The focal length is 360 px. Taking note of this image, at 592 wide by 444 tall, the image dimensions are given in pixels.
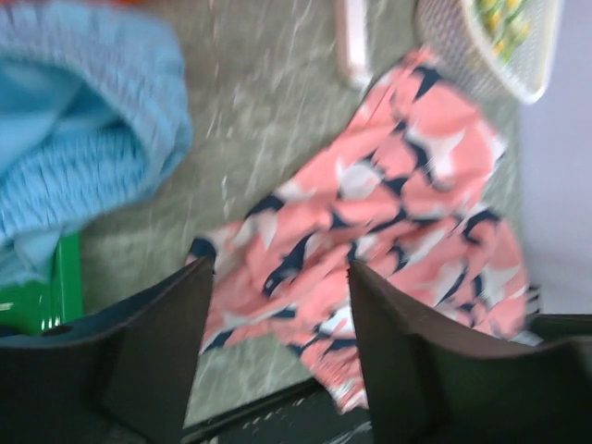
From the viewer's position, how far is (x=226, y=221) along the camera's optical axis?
13.01 inches

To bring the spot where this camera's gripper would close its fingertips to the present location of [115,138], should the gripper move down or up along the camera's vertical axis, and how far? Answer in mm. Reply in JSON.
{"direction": "up", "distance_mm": 63}

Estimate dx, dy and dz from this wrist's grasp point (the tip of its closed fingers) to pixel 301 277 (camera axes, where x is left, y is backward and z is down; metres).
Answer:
(-0.011, -0.153, 0.026)

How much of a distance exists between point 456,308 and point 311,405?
212 mm

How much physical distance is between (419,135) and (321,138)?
141 millimetres

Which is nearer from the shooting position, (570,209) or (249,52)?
(249,52)

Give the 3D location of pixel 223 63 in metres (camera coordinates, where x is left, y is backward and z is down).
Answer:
(0.065, -0.328, -0.147)

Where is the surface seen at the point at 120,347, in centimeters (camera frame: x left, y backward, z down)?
(3.4, -6.9, 2.4)

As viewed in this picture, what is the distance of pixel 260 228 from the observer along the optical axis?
0.285 metres

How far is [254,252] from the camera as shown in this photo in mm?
276

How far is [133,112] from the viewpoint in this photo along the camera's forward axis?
150 mm

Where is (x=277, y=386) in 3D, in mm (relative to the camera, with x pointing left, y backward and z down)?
(17, -363, 163)

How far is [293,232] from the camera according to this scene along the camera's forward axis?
0.984ft

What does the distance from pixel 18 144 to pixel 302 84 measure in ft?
0.893

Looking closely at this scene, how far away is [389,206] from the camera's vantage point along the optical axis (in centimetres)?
35.4

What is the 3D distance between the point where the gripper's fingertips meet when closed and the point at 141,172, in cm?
8.5

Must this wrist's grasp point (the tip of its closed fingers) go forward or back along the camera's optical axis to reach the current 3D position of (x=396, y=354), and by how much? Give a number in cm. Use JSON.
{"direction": "back", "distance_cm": 7.4}

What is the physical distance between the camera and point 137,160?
0.585ft

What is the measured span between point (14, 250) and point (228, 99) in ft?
0.678

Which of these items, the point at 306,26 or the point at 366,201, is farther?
the point at 306,26

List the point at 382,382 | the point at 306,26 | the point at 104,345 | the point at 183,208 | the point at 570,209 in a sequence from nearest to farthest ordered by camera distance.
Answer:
the point at 104,345, the point at 382,382, the point at 183,208, the point at 306,26, the point at 570,209

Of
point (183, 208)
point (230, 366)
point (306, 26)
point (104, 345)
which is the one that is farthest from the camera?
point (306, 26)

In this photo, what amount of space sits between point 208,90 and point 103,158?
0.162m

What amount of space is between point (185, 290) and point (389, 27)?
0.469 meters

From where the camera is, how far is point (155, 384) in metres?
0.087

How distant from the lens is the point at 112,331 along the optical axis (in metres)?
0.075

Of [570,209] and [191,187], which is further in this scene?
[570,209]
